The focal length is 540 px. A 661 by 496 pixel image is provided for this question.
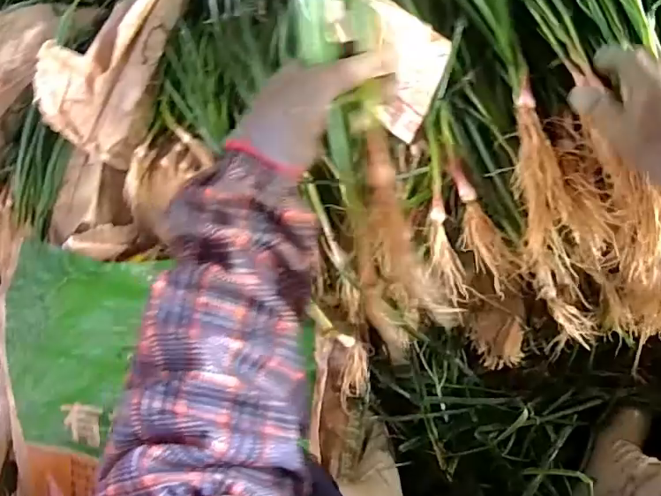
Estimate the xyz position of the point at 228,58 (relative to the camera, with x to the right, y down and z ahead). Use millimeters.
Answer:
(-154, -262, 731)

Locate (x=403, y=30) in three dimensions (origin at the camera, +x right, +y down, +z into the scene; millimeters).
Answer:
(69, -229, 538)

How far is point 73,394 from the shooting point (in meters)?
0.761

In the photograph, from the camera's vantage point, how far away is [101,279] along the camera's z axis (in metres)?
0.678

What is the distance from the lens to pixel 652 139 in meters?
0.294

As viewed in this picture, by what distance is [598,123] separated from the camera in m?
0.325

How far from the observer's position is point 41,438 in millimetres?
756

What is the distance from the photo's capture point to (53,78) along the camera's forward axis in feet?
2.064

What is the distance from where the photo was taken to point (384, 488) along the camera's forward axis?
0.639 metres

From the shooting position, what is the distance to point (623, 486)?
52.8cm

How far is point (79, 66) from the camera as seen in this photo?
688 millimetres
